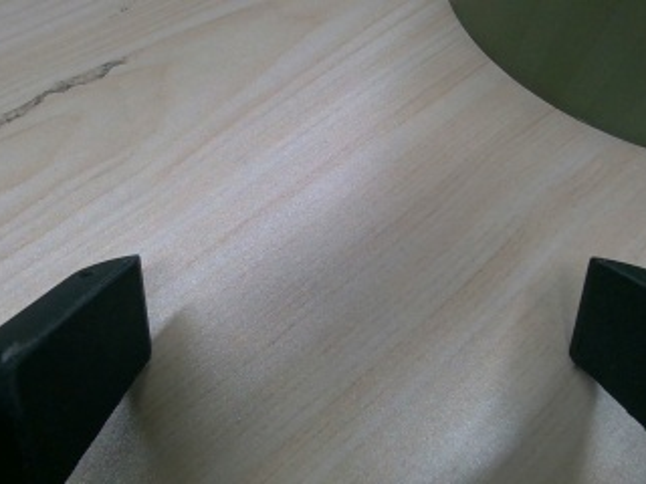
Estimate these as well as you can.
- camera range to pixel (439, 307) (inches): 4.1
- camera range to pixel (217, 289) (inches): 4.1
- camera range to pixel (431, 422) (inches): 3.6
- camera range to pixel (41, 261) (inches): 4.2
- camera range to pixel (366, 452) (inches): 3.5
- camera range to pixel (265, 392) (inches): 3.7
